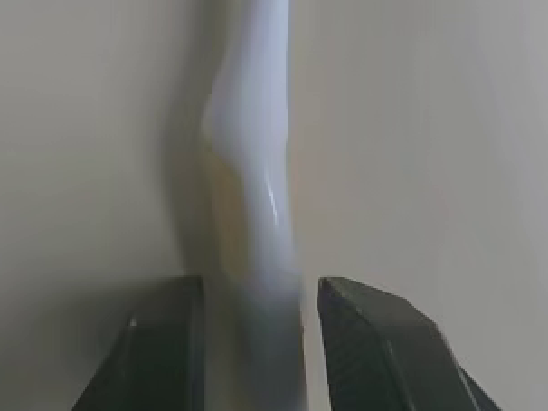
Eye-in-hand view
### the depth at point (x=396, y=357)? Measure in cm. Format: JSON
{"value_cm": 7.3}

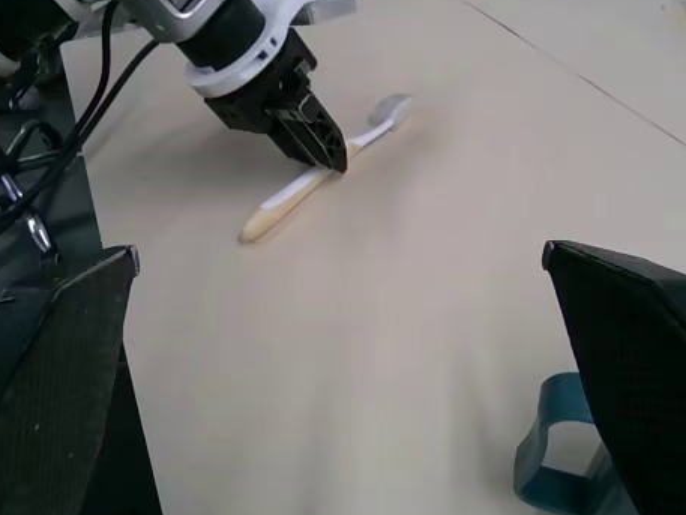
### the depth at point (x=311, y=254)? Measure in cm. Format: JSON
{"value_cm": 37.1}

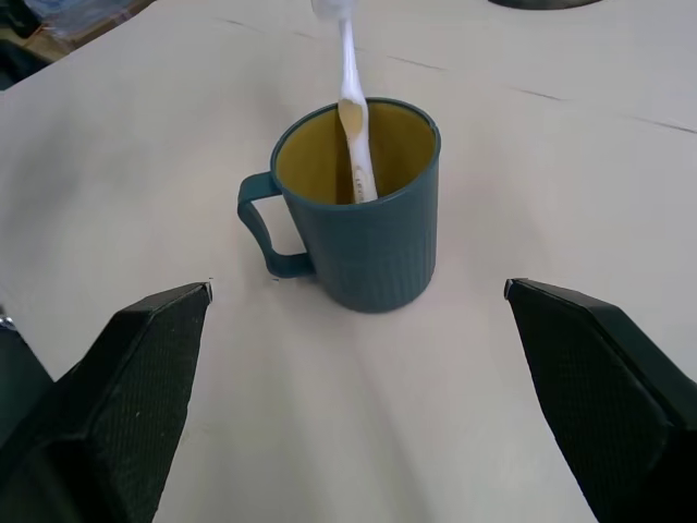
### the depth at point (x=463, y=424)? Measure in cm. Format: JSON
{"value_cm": 20.4}

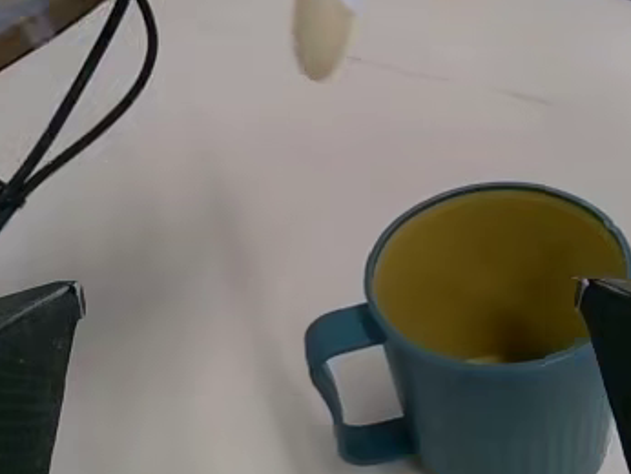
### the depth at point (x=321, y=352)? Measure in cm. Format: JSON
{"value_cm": 23.0}

